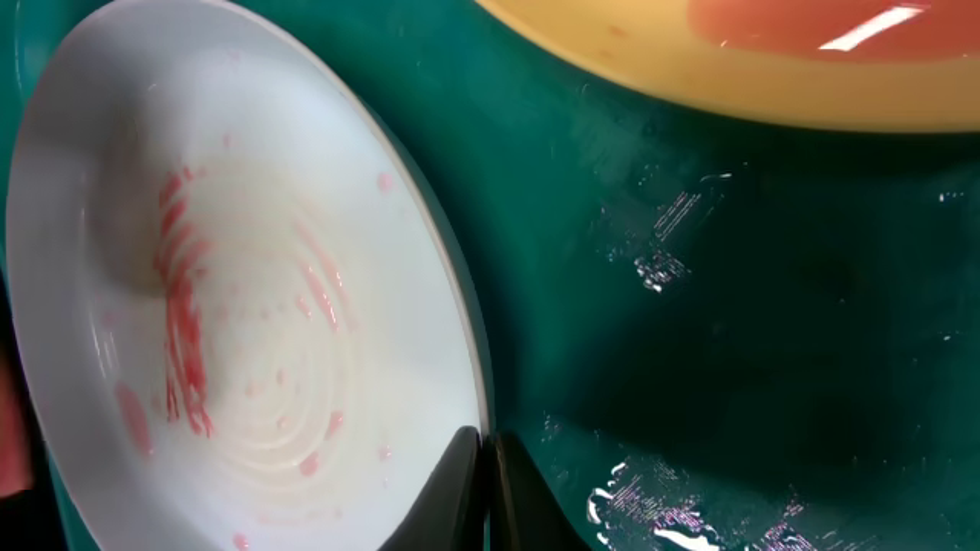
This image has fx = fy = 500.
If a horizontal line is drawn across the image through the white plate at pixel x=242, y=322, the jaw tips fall below it.
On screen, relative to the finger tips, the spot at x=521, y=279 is higher.
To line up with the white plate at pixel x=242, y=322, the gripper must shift left.
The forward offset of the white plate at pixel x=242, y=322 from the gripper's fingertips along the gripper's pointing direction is 6 cm.
